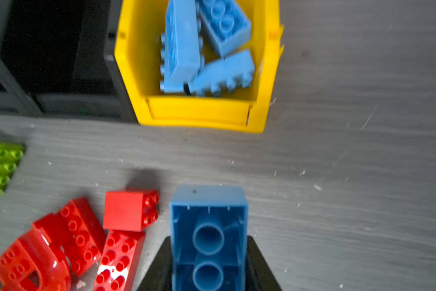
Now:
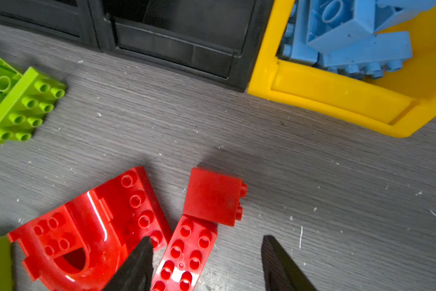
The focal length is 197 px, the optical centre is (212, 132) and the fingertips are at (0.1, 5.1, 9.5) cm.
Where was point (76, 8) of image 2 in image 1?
[8, 94]
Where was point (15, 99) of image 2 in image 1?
out of view
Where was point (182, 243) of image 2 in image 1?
[113, 252]
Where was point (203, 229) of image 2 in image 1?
[127, 238]
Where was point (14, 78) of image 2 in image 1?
out of view
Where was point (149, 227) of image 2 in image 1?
[85, 244]
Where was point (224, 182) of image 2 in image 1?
[131, 197]
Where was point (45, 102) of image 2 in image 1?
[8, 163]
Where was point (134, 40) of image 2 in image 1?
[54, 106]
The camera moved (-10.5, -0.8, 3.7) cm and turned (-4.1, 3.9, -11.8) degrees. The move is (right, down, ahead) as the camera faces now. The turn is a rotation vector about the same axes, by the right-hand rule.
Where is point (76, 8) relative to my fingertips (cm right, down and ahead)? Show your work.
Same point in image 1: (8, 94)
Lens distortion: small
Without the rotation = (8, 94) rotated by (4.1, -3.9, 11.8) degrees = (-12, 29)
Shift in x = -12 − 76 = -88 px
Pixels from centre = -12 − 212 = -224 px
Depth = (focal length × move right − pixels from centre × move ahead) / shift = (197 × (-10.5) − (-224) × 3.7) / (-88) = (-2068.5 − (-828.8)) / (-88) = -1239.7 / (-88) = 14.1 cm
Right of the camera ≈ -9.7 cm
Down from the camera ≈ -8.3 cm
Offset = (right, down, depth) − fingertips = (-9.7, -8.3, 14.1) − (0.1, 5.1, 9.5) = (-9.8, -13.4, 4.6) cm
Between the fingers? no
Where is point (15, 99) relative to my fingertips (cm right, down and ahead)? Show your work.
Same point in image 1: out of view, so can't triangulate
Depth ≈ 15.9 cm
Right of the camera ≈ -15.9 cm
Down from the camera ≈ -2.5 cm
Offset = (right, down, depth) − fingertips = (-15.9, -2.5, 15.9) − (0.1, 5.1, 9.5) = (-16.0, -7.6, 6.4) cm
Between the fingers? no
